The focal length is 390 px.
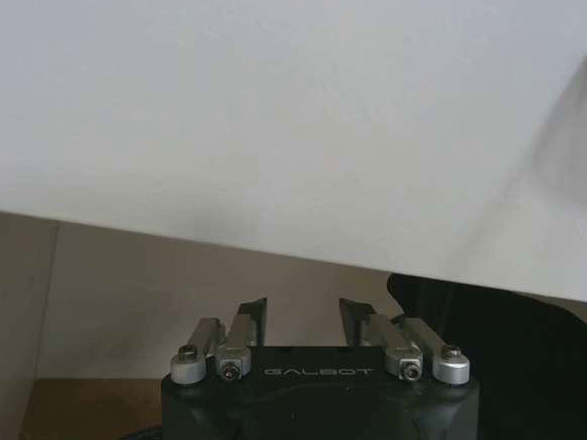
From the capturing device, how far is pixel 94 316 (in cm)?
78.4

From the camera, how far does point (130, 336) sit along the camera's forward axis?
32.33 inches

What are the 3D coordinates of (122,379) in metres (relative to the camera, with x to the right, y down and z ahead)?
(-0.381, 0.354, 0.859)

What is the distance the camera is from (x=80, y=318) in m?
0.779

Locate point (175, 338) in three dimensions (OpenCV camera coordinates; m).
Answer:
(-0.251, 0.251, 0.827)

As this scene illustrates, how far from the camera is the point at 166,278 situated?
785mm

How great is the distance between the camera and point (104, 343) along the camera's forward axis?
32.14 inches

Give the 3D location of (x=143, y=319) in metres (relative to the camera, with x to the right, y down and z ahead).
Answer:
(-0.313, 0.209, 0.811)

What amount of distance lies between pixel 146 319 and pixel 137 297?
0.189 ft

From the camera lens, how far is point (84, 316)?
77.9 centimetres

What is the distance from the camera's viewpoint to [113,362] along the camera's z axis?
2.754ft

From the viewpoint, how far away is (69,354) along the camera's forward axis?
2.641 feet

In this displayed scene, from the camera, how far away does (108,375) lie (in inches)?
33.41
